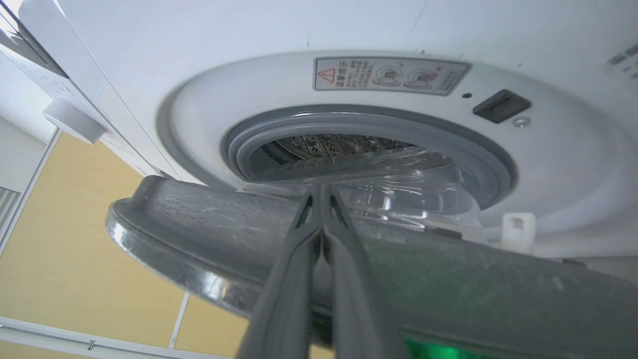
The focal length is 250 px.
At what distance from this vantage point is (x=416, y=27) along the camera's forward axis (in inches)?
3.56

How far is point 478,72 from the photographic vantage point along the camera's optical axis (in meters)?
0.12

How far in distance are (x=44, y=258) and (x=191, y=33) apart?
48.24 inches

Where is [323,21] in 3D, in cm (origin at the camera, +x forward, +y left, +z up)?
(9.4, -0.2, 6.0)

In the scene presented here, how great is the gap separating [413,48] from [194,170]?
322 millimetres

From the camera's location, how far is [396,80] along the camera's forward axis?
0.460ft

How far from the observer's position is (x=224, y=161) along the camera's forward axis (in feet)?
1.02

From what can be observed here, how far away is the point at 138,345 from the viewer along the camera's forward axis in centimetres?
85.2

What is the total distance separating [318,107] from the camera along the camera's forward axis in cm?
17.7

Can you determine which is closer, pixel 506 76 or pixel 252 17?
pixel 252 17

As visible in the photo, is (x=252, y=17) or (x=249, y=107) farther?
(x=249, y=107)

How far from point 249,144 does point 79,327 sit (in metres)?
1.11

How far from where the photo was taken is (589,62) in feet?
0.29

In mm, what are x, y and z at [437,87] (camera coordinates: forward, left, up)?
(140, -68, 51)

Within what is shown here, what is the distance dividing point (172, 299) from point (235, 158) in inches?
36.02

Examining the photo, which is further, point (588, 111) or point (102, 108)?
point (102, 108)

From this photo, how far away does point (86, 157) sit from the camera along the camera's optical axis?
94.7 centimetres
